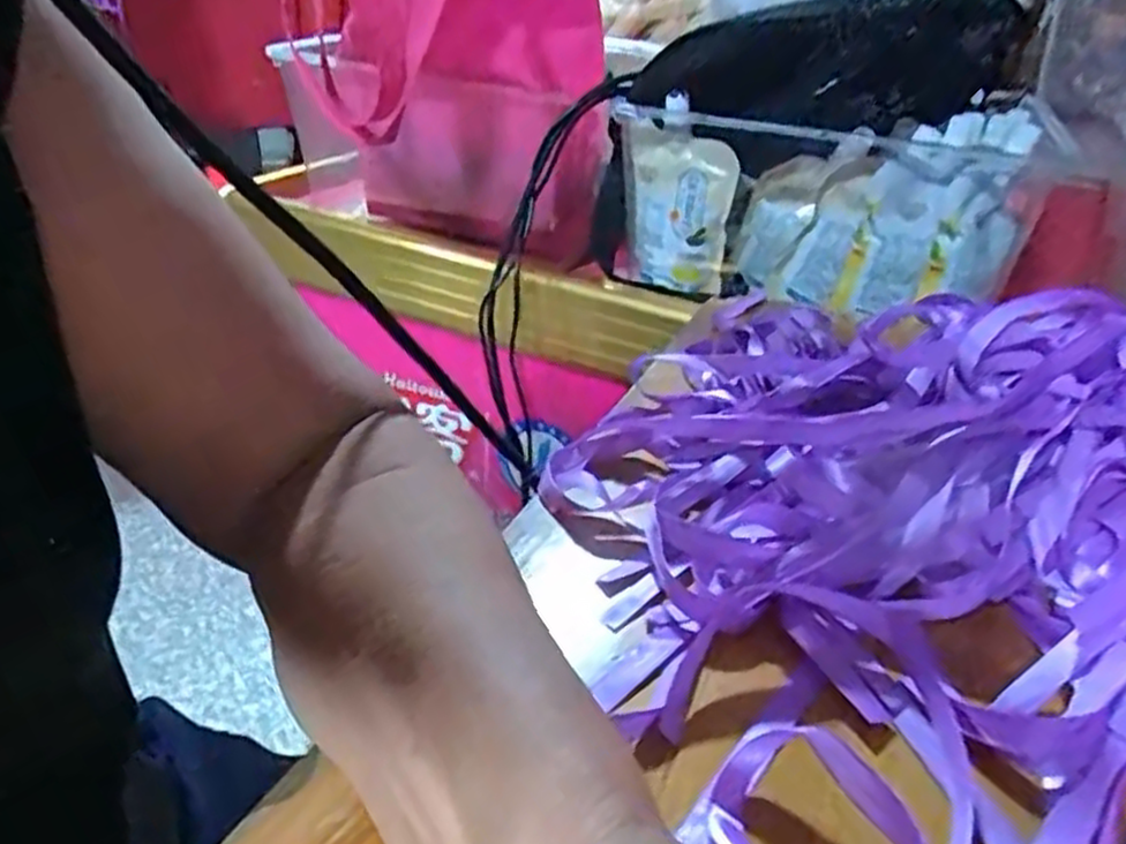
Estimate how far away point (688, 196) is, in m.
0.59
